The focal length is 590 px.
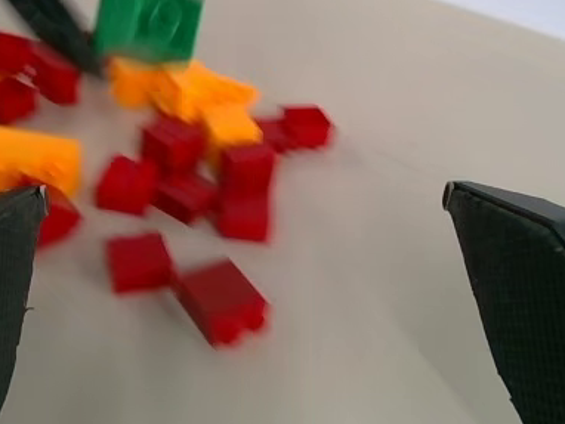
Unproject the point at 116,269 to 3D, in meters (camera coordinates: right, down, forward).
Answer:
(-0.081, 0.028, 0.279)

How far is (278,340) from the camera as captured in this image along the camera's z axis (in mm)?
276

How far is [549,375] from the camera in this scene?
0.078 meters

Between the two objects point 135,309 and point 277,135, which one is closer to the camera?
point 135,309

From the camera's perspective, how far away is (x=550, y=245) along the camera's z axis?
0.249 ft

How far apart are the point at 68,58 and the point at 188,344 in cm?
17.0

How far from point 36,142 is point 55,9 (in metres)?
0.073

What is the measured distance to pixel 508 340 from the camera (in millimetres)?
88

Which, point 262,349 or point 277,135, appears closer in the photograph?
point 262,349

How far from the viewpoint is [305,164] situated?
39.0cm

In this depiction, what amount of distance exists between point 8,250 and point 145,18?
24.3 cm

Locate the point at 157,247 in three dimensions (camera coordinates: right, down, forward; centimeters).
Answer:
(-6.3, 1.7, 28.9)

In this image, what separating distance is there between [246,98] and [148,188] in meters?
0.125

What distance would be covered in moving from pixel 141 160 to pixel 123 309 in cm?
10.7

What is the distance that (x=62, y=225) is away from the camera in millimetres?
301

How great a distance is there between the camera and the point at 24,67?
15.22 inches

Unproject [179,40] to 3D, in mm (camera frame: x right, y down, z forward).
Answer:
(-58, -97, 320)

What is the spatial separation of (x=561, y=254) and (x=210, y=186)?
27.4 centimetres

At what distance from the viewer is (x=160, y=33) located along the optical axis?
30.7cm

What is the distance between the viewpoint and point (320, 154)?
1.317ft
